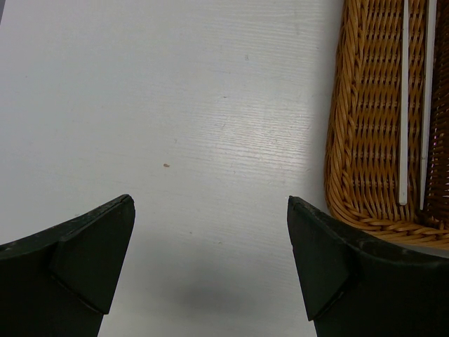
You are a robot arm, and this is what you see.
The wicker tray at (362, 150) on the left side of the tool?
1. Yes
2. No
2. No
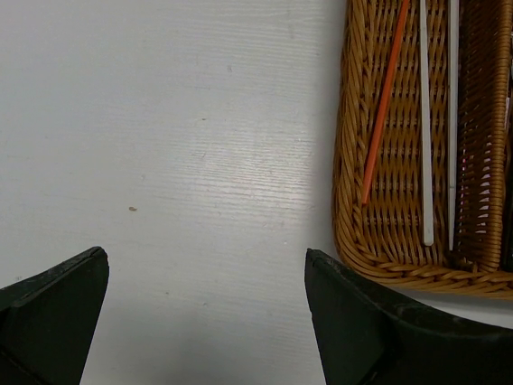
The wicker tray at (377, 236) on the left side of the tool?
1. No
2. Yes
1. No
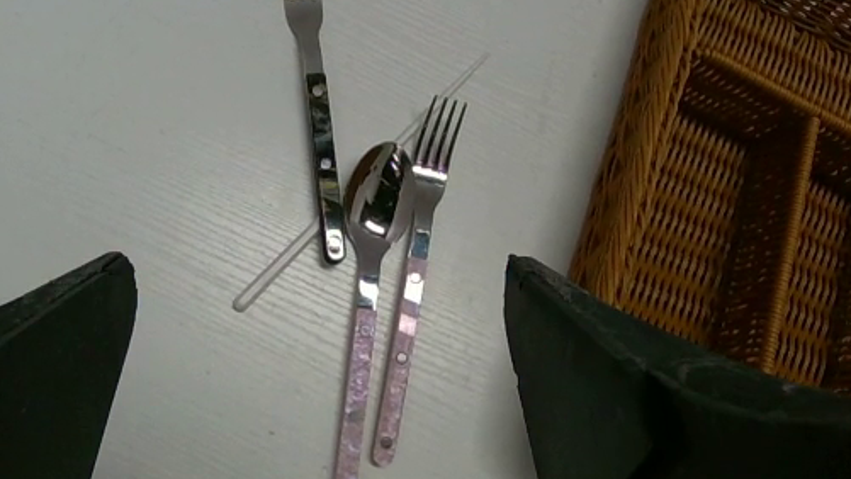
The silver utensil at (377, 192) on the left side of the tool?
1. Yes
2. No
2. No
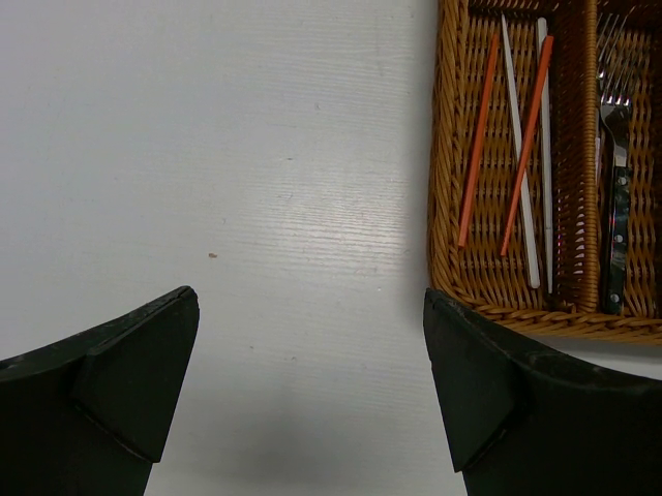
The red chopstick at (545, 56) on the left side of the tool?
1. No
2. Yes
1. No
